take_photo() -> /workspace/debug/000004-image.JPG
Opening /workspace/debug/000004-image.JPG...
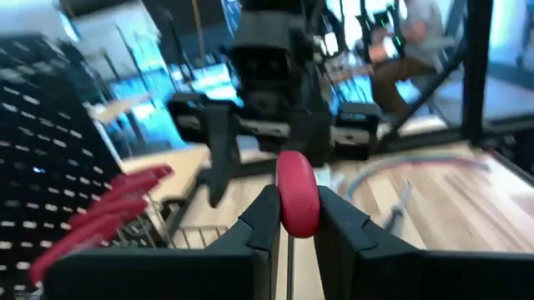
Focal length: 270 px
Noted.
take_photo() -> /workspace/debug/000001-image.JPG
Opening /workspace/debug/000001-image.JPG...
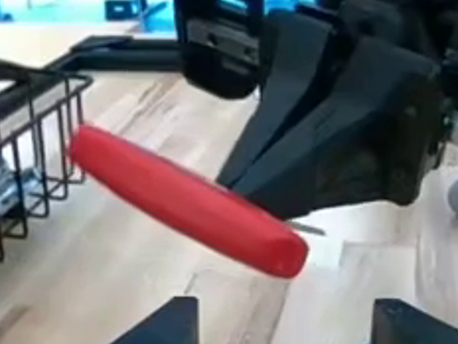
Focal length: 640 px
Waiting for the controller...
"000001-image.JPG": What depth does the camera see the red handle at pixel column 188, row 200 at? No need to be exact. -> I'd estimate 155 mm.
